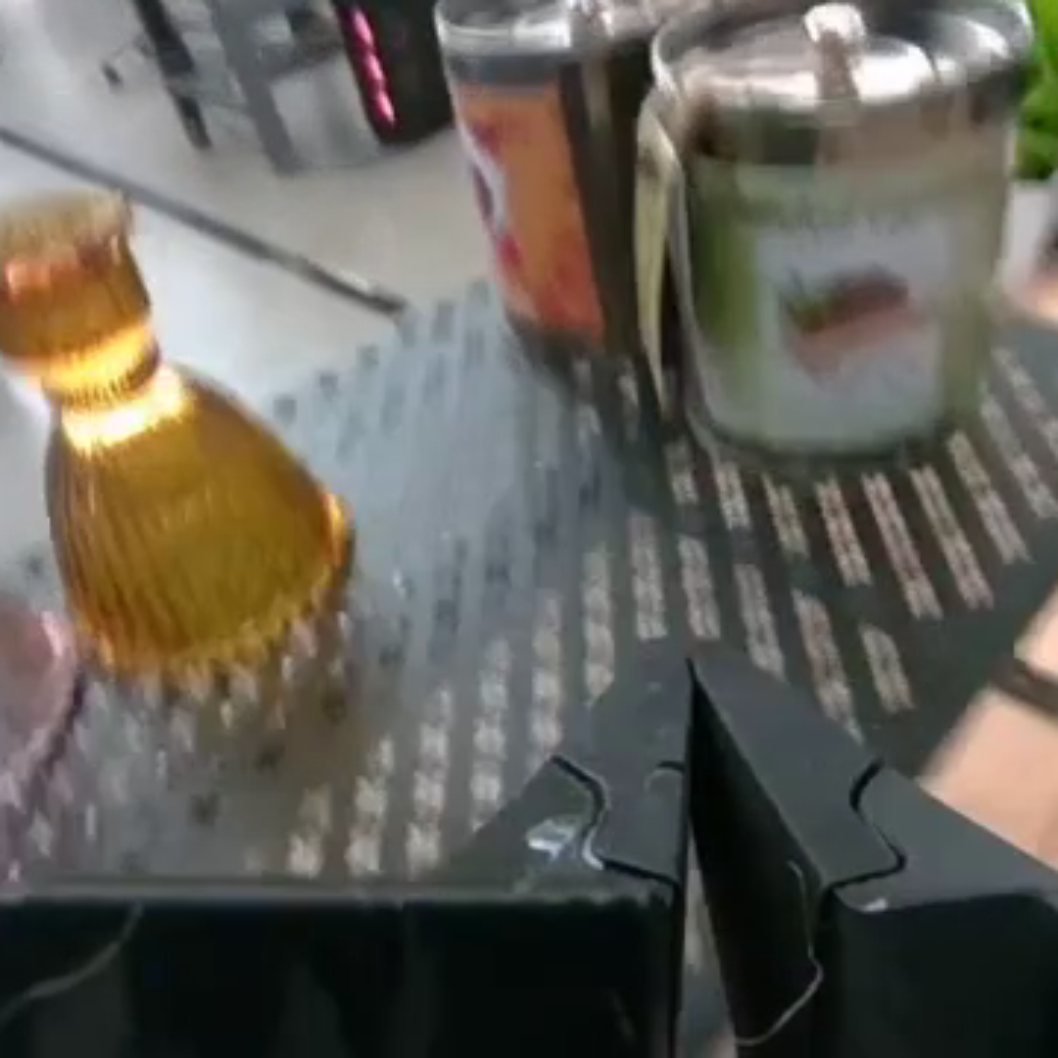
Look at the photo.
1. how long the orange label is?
Roughly 6.2 cm
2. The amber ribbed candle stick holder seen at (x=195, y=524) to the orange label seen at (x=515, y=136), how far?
Roughly 12.0 cm
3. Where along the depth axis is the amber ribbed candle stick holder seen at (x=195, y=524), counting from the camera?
Roughly 21.5 cm
